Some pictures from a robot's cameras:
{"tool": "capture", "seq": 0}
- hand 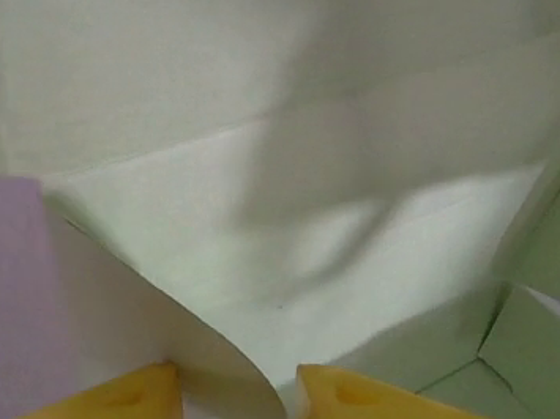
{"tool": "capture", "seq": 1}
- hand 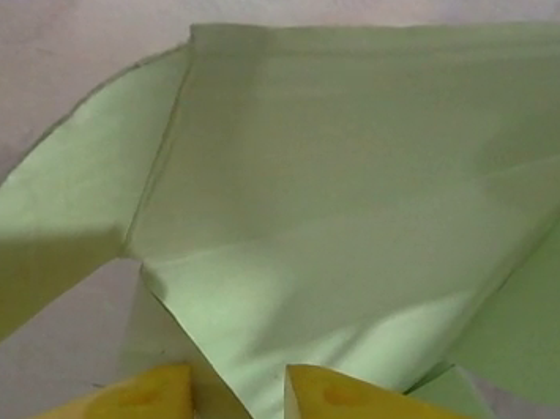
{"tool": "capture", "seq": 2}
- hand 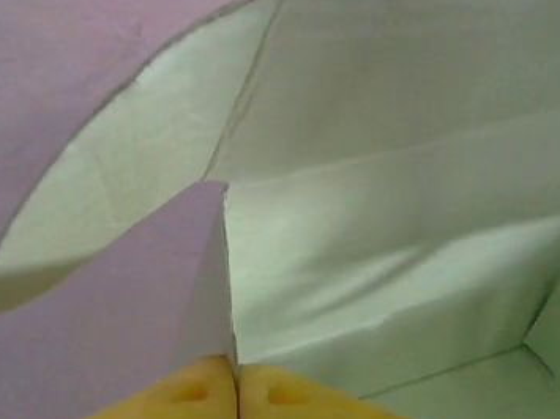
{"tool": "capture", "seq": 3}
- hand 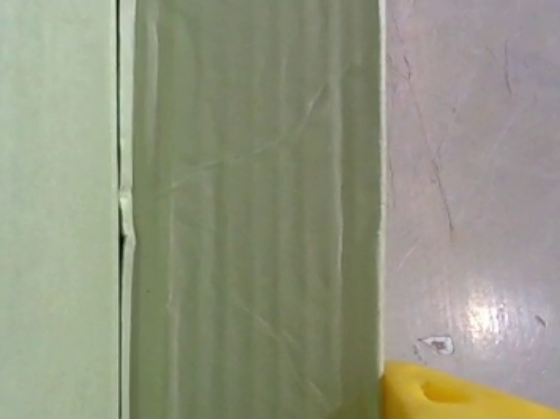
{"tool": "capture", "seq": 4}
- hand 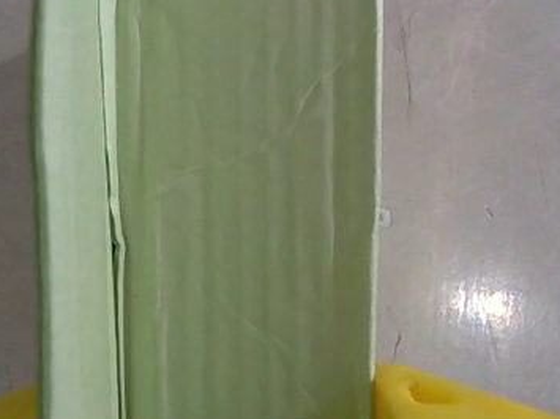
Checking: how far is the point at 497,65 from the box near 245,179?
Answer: 0.14 meters.
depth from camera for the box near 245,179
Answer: 0.08 meters.
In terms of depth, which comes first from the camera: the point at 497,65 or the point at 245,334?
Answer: The point at 245,334.
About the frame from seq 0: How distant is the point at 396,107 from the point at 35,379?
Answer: 0.14 meters.
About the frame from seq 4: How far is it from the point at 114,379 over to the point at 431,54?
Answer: 0.15 meters.
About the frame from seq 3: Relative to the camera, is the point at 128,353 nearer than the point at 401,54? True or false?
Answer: True.
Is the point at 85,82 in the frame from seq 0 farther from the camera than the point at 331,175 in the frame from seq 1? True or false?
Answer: False.
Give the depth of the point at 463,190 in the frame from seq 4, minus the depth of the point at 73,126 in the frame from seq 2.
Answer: -0.06 meters.
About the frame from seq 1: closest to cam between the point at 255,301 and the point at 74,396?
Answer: The point at 255,301.
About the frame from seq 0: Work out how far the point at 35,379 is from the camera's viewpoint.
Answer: 0.19 meters.
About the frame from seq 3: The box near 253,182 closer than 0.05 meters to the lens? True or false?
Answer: False.
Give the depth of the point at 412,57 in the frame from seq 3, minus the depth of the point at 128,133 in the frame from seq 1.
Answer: 0.13 meters.
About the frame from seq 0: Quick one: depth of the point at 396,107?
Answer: 0.11 meters.
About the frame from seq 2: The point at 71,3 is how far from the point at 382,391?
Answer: 0.23 meters.
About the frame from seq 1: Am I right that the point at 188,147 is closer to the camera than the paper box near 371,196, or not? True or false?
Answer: True.
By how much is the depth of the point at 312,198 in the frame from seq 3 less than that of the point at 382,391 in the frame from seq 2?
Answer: 0.12 meters.
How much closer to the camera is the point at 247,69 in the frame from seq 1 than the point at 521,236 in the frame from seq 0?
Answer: 0.11 meters.
